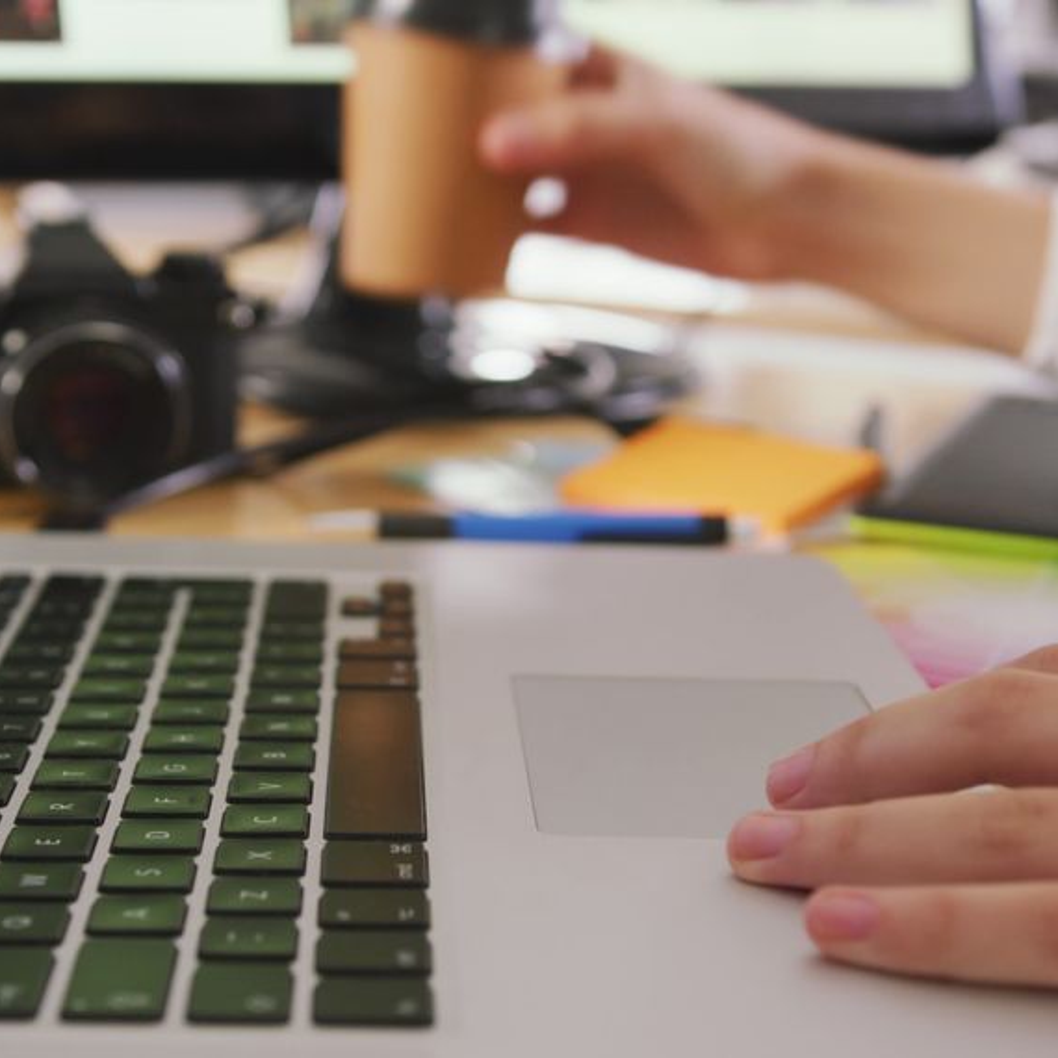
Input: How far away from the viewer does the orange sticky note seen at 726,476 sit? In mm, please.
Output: Roughly 663 mm.
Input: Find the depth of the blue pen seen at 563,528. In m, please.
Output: 0.601 m, roughly.
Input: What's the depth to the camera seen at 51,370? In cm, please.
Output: It's about 62.3 cm away.
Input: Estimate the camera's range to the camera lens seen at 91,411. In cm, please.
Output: I'd say 63.3 cm.
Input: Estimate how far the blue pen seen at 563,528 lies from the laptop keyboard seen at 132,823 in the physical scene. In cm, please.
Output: It comes to 21.5 cm.
